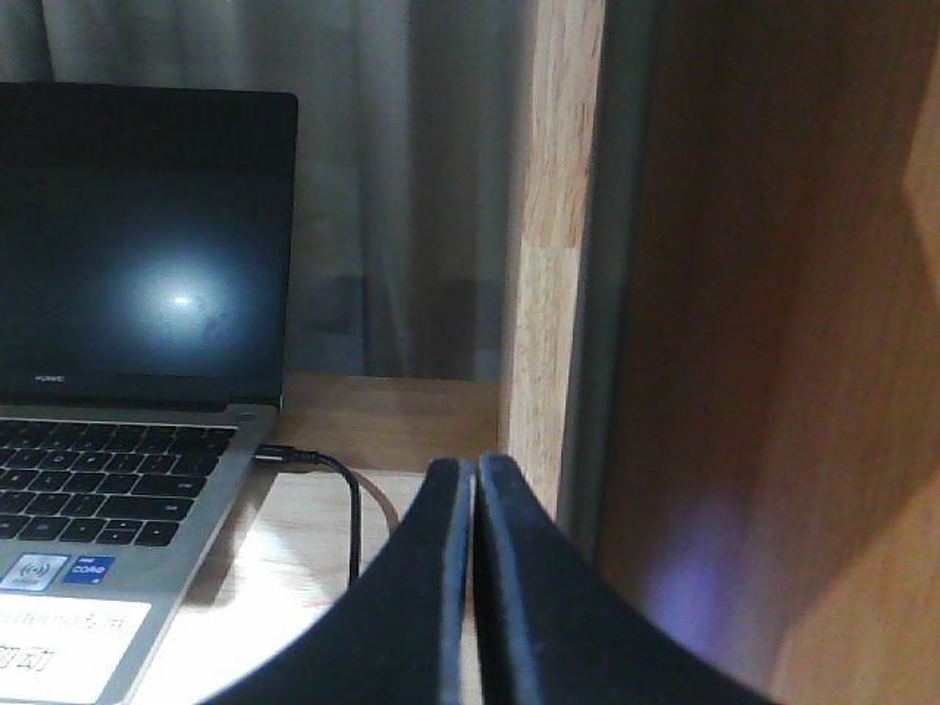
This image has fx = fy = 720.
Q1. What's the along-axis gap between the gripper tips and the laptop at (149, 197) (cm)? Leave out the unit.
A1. 39.2

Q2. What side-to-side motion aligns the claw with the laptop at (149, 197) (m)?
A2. 0.209 left

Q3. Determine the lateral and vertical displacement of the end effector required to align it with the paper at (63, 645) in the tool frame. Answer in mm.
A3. 173 left, 171 down

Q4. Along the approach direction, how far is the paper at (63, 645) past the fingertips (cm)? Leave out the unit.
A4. 14.7

